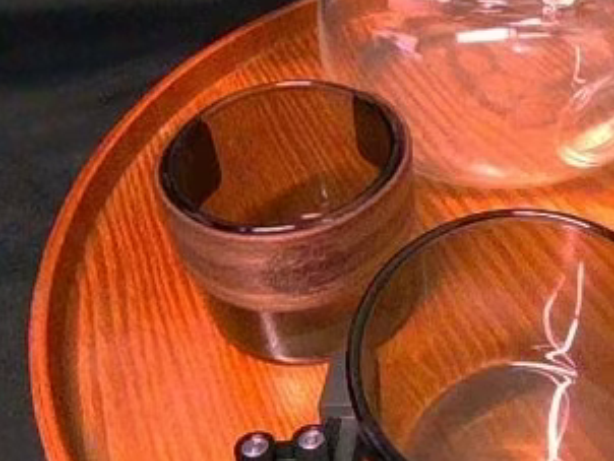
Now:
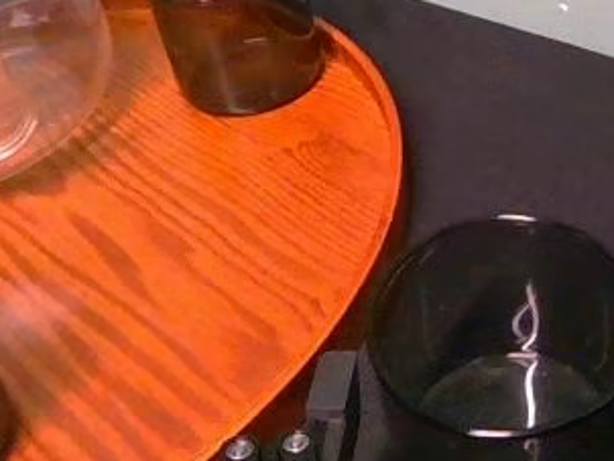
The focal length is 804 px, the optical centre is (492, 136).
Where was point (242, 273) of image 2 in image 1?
out of view
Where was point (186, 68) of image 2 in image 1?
out of view
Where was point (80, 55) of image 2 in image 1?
out of view
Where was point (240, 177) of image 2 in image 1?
out of view
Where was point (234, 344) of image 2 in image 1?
out of view
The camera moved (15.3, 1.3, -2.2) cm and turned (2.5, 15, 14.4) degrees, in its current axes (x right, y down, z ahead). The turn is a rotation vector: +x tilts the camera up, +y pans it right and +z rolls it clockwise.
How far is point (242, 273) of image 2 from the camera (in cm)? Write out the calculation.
Match in image 1: out of view, so can't triangulate
Depth ~ 28.0 cm
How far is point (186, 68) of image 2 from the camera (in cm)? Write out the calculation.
Match in image 1: out of view, so can't triangulate
Depth ~ 34.8 cm
